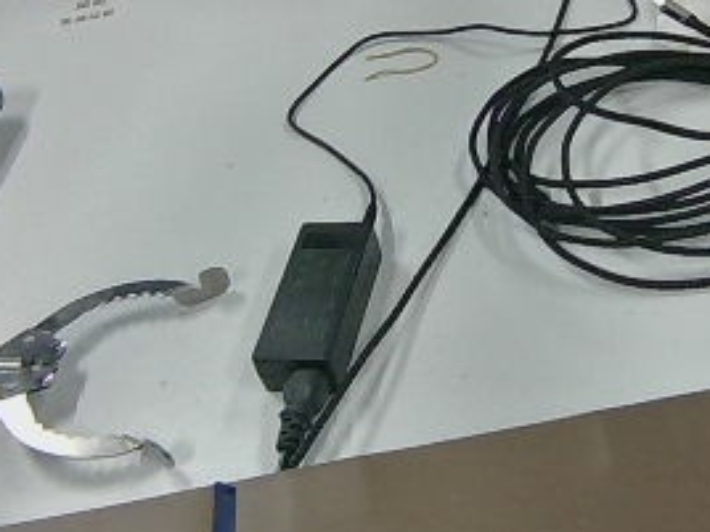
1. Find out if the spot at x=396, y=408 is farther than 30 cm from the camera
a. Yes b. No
a. Yes
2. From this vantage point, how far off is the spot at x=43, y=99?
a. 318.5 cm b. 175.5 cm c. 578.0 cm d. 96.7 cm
d. 96.7 cm
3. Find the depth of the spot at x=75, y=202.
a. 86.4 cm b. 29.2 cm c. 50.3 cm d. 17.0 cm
a. 86.4 cm
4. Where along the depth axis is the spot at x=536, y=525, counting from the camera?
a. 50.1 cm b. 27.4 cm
a. 50.1 cm
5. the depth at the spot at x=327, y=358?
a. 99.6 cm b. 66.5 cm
b. 66.5 cm
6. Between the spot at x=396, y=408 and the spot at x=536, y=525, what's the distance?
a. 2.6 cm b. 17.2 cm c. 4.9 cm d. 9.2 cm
b. 17.2 cm
